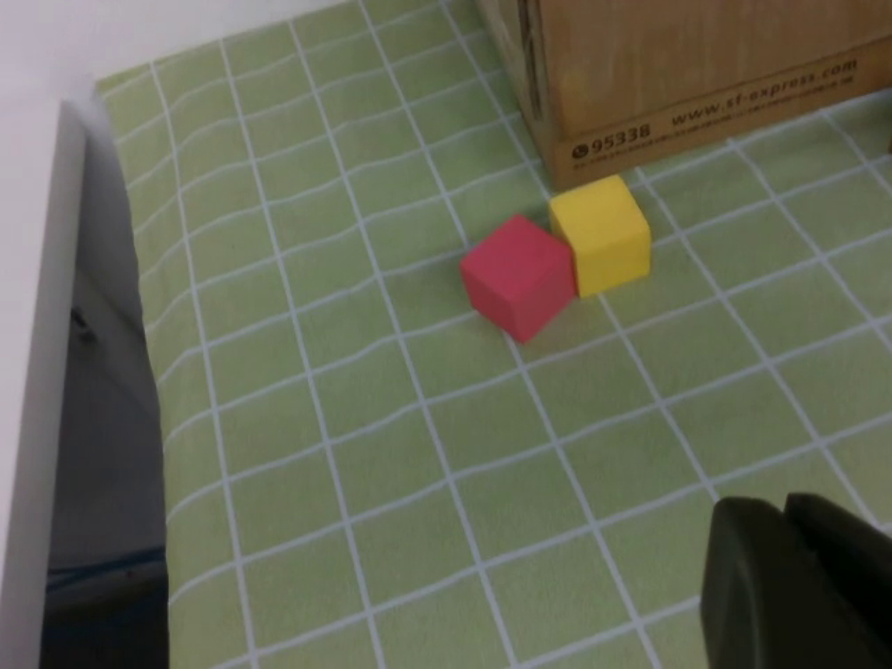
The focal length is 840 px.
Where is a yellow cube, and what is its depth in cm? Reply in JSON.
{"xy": [595, 216], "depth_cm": 40.2}
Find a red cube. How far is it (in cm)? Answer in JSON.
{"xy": [519, 279], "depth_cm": 39.0}
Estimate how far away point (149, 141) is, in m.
0.569
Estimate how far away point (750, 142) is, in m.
0.461
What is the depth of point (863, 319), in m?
0.388
